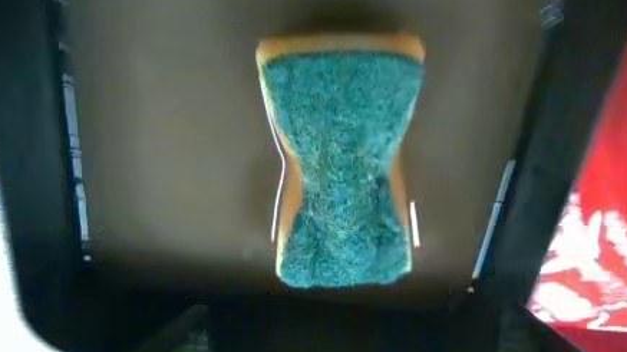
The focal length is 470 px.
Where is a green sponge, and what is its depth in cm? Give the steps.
Location: (340, 163)
Endpoints: (338, 31), (357, 285)
Apparent size = √((357 - 338)² + (285 - 31)²) = 255 px
Real size ≈ 9.5 cm
Depth = focal length · real size / apparent size = 470 · 9.5 / 255 = 17.5 cm
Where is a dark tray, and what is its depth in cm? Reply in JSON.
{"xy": [158, 92], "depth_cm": 17.4}
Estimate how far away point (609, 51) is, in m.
0.15
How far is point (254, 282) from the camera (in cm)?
21.3
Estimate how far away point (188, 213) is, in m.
0.20
